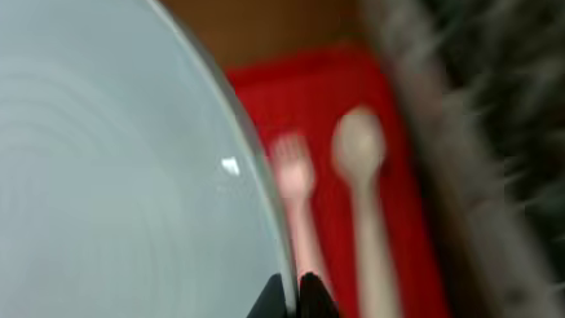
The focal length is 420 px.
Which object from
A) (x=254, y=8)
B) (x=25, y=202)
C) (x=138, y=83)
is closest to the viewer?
(x=138, y=83)

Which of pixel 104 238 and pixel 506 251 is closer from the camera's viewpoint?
pixel 104 238

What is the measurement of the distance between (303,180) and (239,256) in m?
0.219

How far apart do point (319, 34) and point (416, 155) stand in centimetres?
15.2

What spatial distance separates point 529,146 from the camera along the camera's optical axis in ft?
0.952

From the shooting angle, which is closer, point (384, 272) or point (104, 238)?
point (104, 238)

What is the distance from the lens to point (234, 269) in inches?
4.69

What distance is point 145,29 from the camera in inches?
4.36

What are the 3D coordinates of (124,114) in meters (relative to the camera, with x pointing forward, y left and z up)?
(0.126, 0.047, 0.013)

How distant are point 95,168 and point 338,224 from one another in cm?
21.6

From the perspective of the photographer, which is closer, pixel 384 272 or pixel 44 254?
pixel 44 254

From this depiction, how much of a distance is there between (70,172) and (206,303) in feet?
0.200

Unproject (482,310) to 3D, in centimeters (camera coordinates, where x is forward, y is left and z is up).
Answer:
(26.4, -12.7, -9.6)

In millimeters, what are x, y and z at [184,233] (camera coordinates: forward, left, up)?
(126, 29, -22)

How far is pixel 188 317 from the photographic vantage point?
13.0 centimetres

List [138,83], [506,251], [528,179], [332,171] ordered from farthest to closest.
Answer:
[332,171], [528,179], [506,251], [138,83]

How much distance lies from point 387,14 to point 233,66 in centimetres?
17.6

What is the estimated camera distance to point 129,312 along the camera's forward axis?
0.455 ft

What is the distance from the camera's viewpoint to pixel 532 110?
0.969 ft

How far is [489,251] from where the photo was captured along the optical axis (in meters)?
0.224

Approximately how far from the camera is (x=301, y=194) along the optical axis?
13.01 inches

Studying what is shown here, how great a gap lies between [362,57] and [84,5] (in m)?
0.284

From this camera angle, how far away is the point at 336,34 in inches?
15.15
